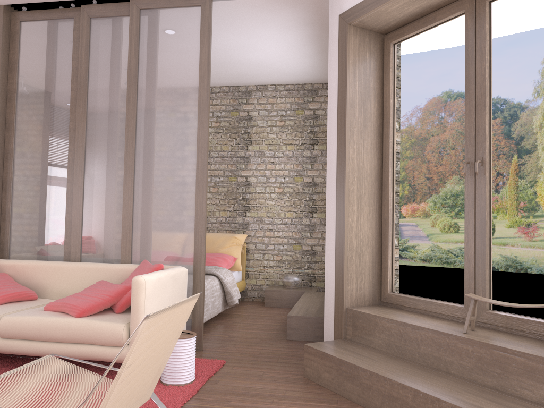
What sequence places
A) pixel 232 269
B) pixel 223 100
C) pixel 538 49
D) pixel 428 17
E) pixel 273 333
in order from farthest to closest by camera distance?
pixel 223 100 > pixel 232 269 > pixel 273 333 > pixel 428 17 > pixel 538 49

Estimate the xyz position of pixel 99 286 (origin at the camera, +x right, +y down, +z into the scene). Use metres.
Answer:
(-1.35, 0.64, 3.69)

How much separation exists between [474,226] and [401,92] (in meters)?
1.28

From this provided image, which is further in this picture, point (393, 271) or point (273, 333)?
point (273, 333)

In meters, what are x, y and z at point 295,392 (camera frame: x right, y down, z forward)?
(0.16, 1.26, 3.15)

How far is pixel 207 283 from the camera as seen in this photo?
16.8 ft

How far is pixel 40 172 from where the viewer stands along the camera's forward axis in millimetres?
4627

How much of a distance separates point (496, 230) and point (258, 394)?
188cm

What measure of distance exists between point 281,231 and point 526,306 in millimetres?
4478

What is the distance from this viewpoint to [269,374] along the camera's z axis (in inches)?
139

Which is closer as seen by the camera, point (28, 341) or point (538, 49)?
point (538, 49)

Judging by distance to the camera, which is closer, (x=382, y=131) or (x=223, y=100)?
(x=382, y=131)

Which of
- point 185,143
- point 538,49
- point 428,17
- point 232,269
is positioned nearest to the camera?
point 538,49

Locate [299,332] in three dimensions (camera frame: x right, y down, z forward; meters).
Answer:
(0.27, 1.26, 4.60)

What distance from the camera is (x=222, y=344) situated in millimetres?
4391

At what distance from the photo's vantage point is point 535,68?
286cm

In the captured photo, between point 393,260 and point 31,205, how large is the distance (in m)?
3.47

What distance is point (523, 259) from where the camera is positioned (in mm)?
2877

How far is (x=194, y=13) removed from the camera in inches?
171

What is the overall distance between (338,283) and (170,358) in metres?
1.41

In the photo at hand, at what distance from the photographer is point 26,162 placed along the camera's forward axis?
4.66 meters

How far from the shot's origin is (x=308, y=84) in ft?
22.9

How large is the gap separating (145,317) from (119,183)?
9.42 feet
